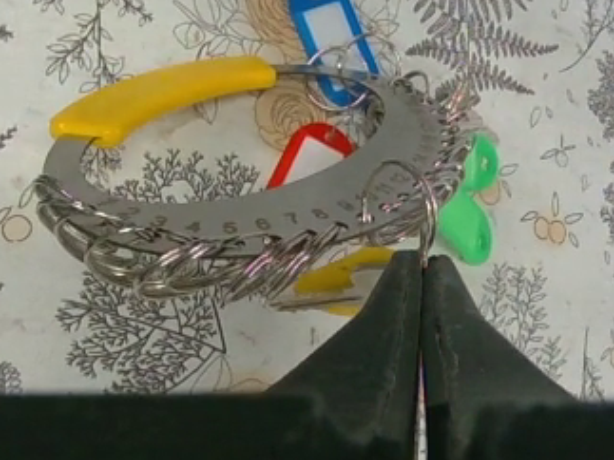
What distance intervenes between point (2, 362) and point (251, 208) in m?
0.090

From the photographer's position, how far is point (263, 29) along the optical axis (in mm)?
252

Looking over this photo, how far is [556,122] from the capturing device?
11.73 inches

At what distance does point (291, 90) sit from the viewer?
253 millimetres

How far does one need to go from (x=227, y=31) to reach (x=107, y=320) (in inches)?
3.85

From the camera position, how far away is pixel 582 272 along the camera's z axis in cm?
29.2

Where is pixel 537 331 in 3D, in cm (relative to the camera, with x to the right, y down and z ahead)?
(8.8, 3.9, 27.9)

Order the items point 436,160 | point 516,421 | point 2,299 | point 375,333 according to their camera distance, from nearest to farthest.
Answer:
point 516,421 → point 375,333 → point 436,160 → point 2,299

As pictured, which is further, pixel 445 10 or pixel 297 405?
pixel 445 10

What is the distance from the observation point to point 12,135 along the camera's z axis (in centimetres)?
21.8

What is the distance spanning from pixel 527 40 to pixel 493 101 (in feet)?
0.117

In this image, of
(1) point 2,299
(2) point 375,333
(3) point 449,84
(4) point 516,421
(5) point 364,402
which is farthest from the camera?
(3) point 449,84

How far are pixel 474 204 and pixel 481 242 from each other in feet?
0.046

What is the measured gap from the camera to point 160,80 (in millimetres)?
220

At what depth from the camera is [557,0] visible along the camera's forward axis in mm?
308

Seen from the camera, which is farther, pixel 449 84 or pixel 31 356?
pixel 449 84

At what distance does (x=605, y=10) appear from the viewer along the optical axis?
1.049 feet

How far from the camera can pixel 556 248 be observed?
28.8cm

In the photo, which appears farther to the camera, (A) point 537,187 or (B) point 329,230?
(A) point 537,187

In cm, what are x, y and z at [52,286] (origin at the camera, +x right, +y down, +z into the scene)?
(-6.8, 1.5, 21.7)

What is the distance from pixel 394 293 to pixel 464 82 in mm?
184

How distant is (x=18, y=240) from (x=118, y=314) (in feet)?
0.109

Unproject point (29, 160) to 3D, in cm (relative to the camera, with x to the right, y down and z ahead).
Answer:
(-7.6, -2.0, 21.9)
